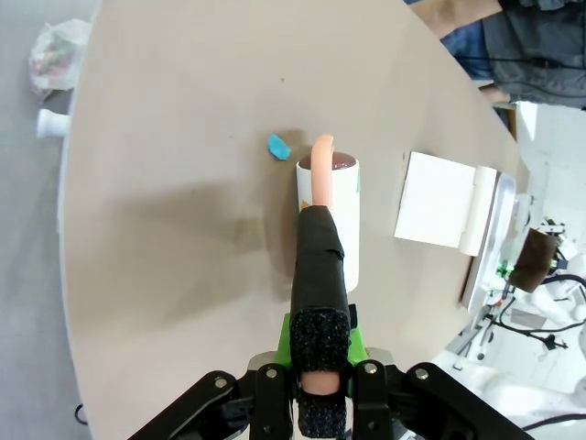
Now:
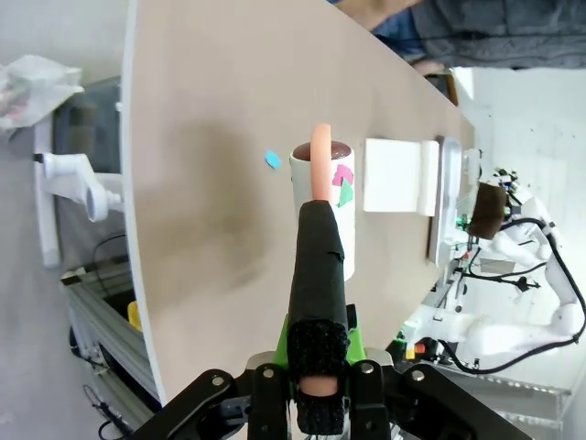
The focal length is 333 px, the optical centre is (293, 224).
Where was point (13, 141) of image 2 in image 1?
[48, 103]
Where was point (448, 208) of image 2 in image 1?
[491, 251]
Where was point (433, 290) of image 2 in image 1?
[459, 334]
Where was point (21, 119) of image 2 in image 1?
[59, 81]
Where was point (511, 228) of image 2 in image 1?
[553, 283]
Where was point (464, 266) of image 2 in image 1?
[495, 314]
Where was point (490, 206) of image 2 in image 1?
[536, 256]
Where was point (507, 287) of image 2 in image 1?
[534, 342]
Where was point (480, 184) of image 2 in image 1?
[529, 230]
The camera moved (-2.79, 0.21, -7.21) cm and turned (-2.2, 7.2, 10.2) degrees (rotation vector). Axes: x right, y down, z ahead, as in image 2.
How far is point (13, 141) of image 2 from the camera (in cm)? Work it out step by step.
Match in image 1: (48, 103)
Lens distortion: too large to triangulate
Depth ≈ 66.0 cm
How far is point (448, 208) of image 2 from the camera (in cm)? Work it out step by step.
Match in image 1: (491, 251)
Lens distortion: too large to triangulate
Depth ≈ 101.8 cm
